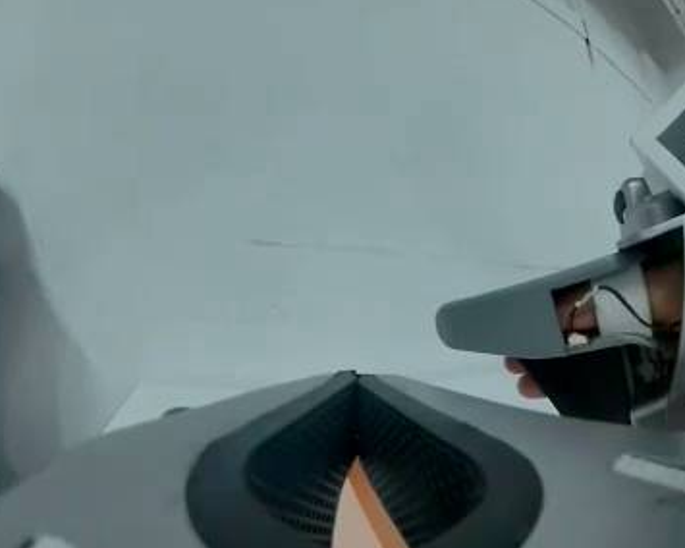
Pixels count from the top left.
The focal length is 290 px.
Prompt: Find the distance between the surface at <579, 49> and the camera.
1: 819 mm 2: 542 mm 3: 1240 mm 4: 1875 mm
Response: 1

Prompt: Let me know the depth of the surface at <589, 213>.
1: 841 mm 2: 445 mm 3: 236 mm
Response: 1

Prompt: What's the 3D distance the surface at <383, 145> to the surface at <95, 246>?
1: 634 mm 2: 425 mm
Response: 1

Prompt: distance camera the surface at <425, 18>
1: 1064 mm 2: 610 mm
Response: 2

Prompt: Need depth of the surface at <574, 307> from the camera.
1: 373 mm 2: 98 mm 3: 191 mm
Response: 2

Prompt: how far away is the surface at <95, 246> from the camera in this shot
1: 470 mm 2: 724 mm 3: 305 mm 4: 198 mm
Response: 1

